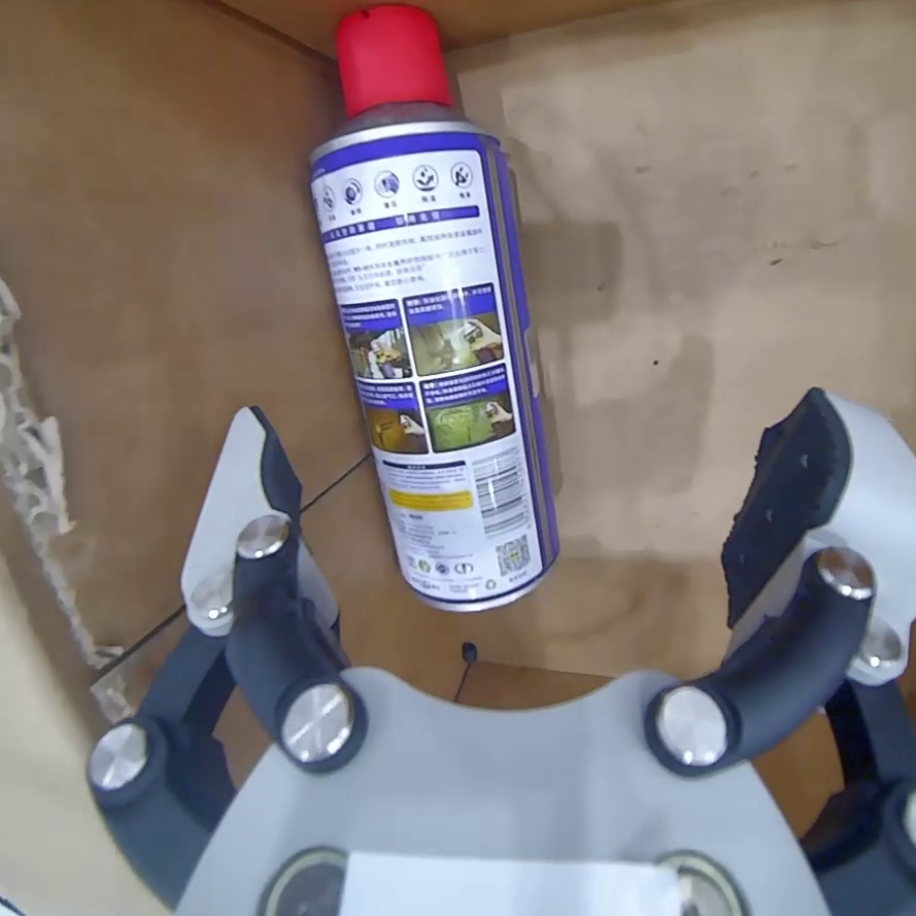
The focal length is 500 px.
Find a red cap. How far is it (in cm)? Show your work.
Pixel: (395, 57)
Edges: (338, 67), (442, 51)
Apparent size = sqrt((442 - 338)**2 + (67 - 51)**2) = 105 px
True size ~ 3.2 cm
Depth = focal length * true size / apparent size = 500 * 3.2 / 105 = 15.2 cm
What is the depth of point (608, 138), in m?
0.176
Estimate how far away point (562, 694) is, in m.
0.246
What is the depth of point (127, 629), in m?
0.099
